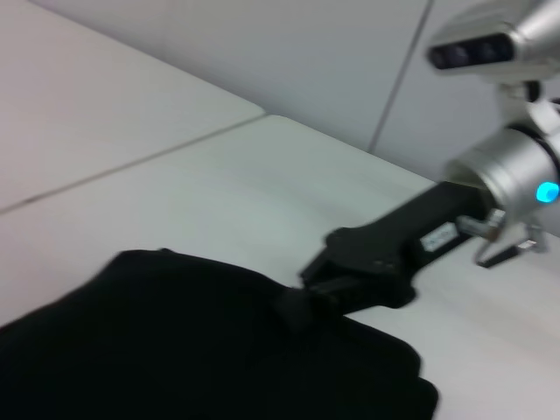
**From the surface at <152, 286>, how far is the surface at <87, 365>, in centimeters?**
7.3

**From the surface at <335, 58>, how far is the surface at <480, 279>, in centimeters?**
39.6

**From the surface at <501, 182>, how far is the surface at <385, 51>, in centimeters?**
45.3

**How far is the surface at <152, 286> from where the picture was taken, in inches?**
13.7

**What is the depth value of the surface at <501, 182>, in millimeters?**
347

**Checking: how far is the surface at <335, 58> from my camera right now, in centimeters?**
77.9

